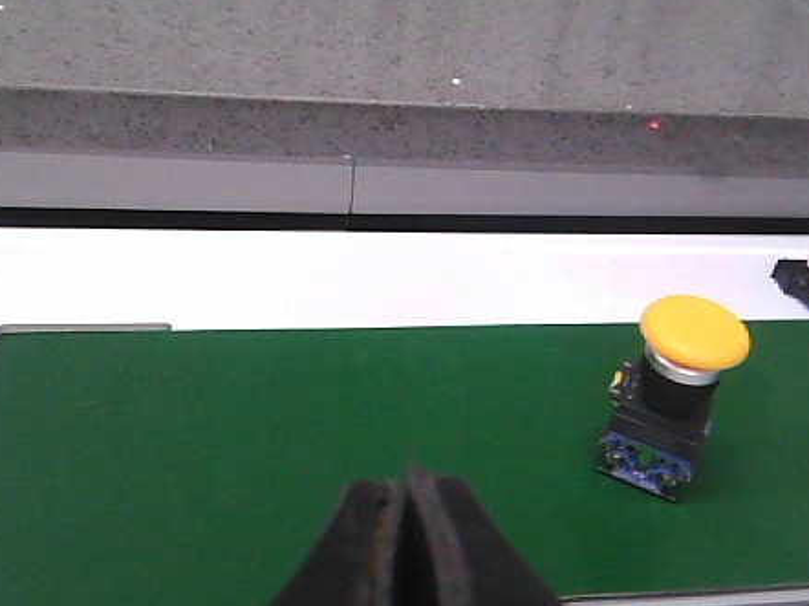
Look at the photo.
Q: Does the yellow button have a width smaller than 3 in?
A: yep
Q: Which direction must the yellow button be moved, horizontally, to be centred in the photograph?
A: left
